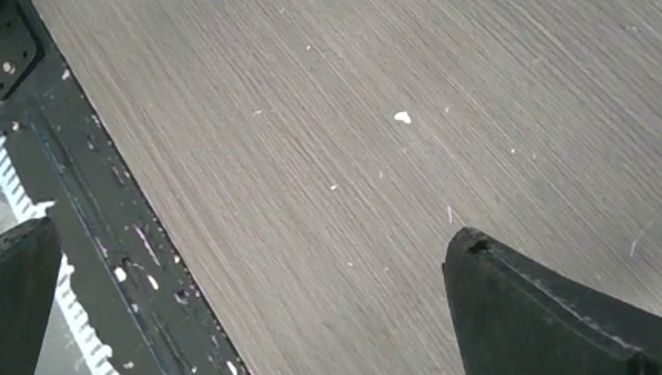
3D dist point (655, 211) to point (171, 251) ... 12 inches
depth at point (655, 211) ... 14 inches
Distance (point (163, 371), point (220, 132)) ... 7 inches
